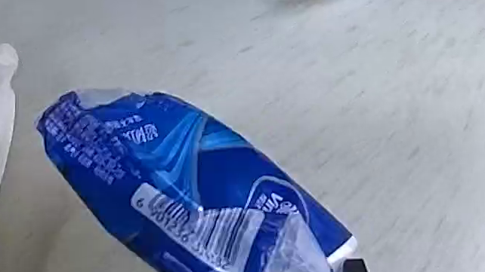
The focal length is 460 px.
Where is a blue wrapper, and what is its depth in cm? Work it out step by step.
Pixel: (103, 143)
Edges: (147, 262), (251, 145)
Apparent span = √((251 - 147)² + (262 - 145)²) = 157 px
Real span ≈ 3.9 cm
Distance from the camera = focal length × real span / apparent span = 460 × 3.9 / 157 = 11.4 cm
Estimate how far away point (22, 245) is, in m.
0.221
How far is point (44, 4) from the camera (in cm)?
30.6
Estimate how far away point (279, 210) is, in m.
0.113
